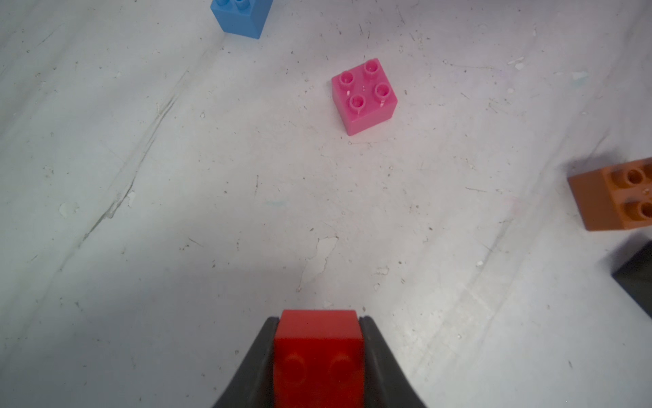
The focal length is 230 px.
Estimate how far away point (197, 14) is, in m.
0.184
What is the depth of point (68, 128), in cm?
18.1
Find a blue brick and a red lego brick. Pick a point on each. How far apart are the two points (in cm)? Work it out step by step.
Blue brick: at (241, 16), depth ≈ 16.0 cm
Red lego brick: at (365, 99), depth ≈ 13.9 cm
Offset in the image plane ≈ 10.5 cm
Depth offset = 16.0 - 13.9 = 2.1 cm
Total distance = √(offset in the image plane² + depth offset²) = √(10.5² + 2.1²) = 10.7 cm
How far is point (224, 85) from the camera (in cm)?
17.2
